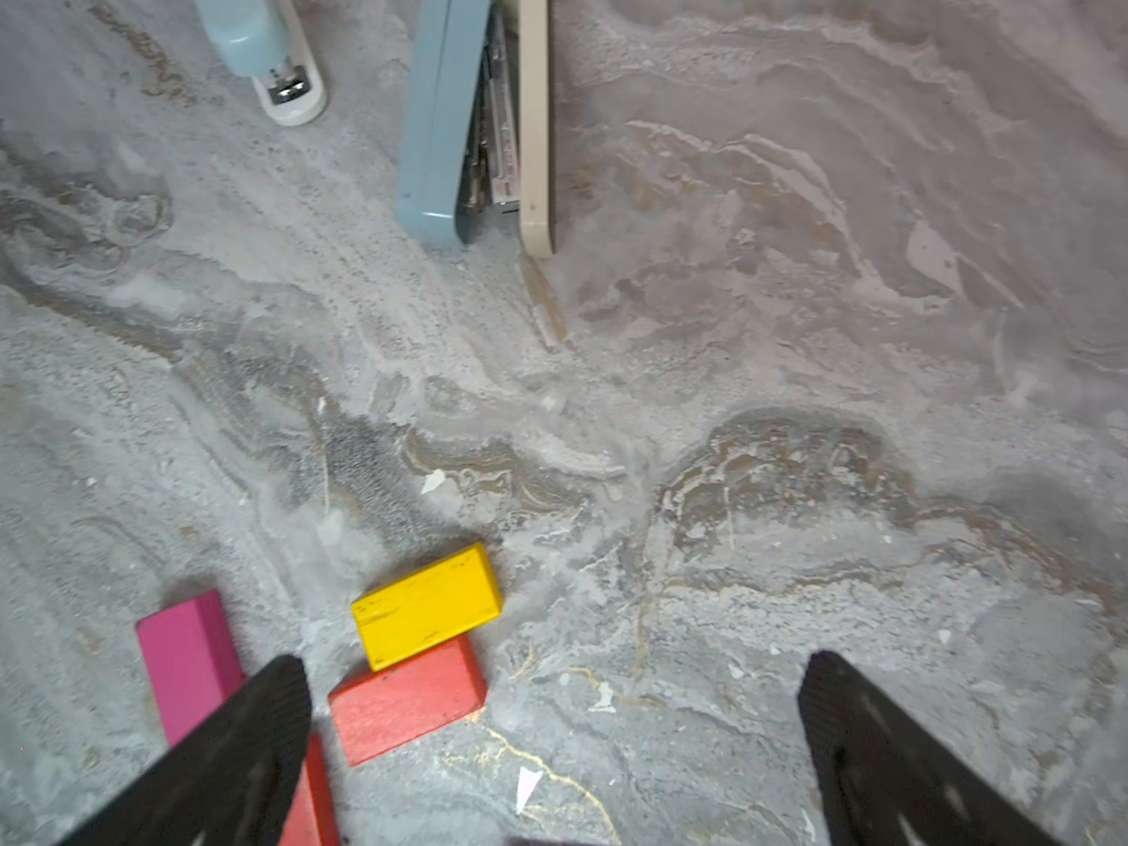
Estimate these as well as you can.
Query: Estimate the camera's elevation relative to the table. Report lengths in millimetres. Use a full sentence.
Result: The camera is 240 millimeters above the table.
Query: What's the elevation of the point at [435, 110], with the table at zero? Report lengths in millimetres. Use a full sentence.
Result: Measured up from the table, the point at [435, 110] is at 34 millimeters.
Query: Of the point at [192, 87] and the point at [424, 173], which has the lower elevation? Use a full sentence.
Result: Of the point at [192, 87] and the point at [424, 173], the point at [192, 87] is lower.
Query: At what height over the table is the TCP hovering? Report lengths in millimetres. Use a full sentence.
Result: To bring its tips level with the table, the hand must descend 141 millimeters.
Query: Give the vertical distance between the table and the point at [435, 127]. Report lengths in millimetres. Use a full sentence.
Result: Measured up from the table, the point at [435, 127] is at 33 millimeters.
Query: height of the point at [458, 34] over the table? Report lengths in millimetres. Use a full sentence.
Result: The point at [458, 34] is 34 millimeters above the table.
